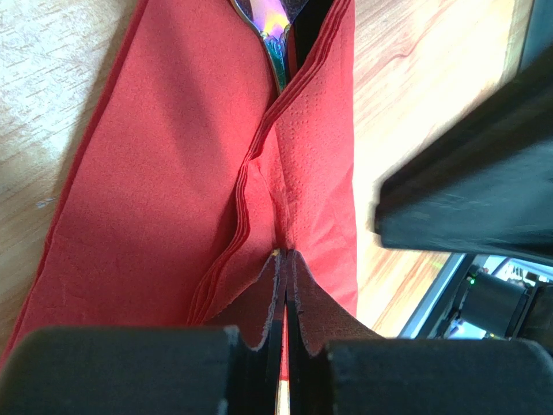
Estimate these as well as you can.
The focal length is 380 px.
(1) The gripper must shift which way to line up with the red paper napkin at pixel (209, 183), left or right?
Solution: Left.
(2) How far should the hand move laterally to line up with the iridescent utensil in millimeters?
Solution: 3 millimetres left.
(3) How far ahead of the fingertips is the iridescent utensil, measured along the gripper's pointing direction in millimeters?
Solution: ~34 millimetres.
(4) The red paper napkin — depth in millimeters?
Solution: ~112 millimetres.
